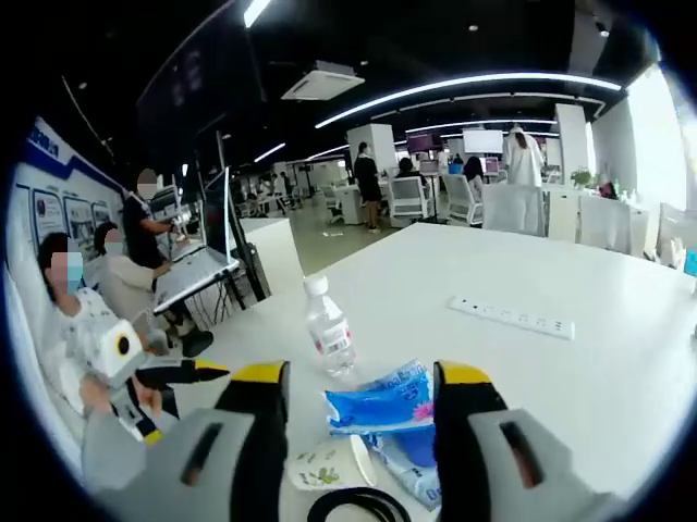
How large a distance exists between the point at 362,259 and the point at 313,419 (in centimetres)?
59.8

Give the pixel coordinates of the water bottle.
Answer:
(329, 332)

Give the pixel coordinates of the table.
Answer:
(577, 381)

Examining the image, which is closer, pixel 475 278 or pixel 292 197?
pixel 475 278

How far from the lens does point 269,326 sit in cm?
51.1

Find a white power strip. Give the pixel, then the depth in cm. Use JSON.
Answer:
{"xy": [512, 315], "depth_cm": 38.9}

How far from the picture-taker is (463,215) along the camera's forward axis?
2.460 meters

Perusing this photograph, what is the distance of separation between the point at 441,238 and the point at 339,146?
571.8 centimetres

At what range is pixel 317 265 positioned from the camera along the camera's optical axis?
2868 mm

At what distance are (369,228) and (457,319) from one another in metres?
3.760

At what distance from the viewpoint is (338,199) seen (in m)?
4.666

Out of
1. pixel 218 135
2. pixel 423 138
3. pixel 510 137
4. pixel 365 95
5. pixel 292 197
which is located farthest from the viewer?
pixel 292 197

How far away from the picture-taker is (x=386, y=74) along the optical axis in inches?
110.47

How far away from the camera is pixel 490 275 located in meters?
0.552

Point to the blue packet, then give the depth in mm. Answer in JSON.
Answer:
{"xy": [381, 408], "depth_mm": 227}

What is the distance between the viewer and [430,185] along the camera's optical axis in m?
3.456

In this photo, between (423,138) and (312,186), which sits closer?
(423,138)

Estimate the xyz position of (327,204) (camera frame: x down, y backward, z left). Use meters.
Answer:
(-1.301, -4.910, 0.684)

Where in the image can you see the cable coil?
(354,506)

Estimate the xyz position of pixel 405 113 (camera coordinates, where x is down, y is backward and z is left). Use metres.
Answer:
(-4.029, -5.068, -1.271)

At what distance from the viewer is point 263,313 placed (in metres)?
0.568

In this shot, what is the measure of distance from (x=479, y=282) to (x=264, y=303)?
23.69 inches
